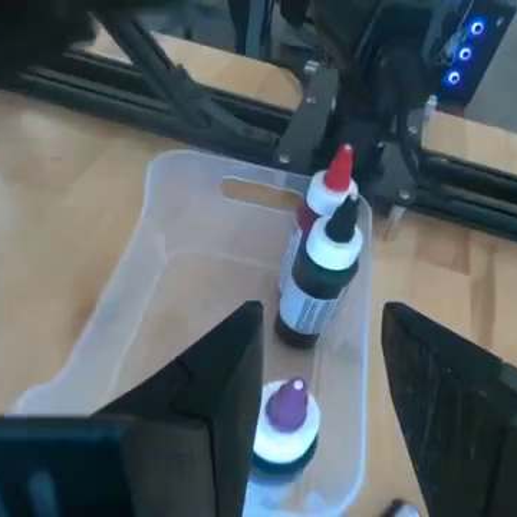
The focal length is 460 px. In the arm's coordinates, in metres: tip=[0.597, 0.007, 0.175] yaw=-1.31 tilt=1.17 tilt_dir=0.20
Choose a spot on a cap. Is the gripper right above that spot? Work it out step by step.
Cap: pixel (287, 402)
Spot straight below the gripper: (270, 481)
Offset right in the picture ≈ 0.001 m
Offset up in the picture ≈ 0.014 m
Picture right, in the arm's axes = (cos(yaw), sin(yaw)) = (cos(-1.31), sin(-1.31)) = (0.258, -0.966)
Picture up, in the arm's axes = (-sin(yaw), cos(yaw)) = (0.966, 0.258)
Move = offset right × picture right + offset up × picture up = 0.001 × (0.258, -0.966) + 0.014 × (0.966, 0.258) = (0.014, 0.003) m
New position = tip + move = (0.597, 0.007) + (0.014, 0.003) = (0.611, 0.010) m
Length of the move = √(0.014² + 0.003²) = 0.014 m
Lined up (within 0.02 m)? 0.014 < 0.02, so yes
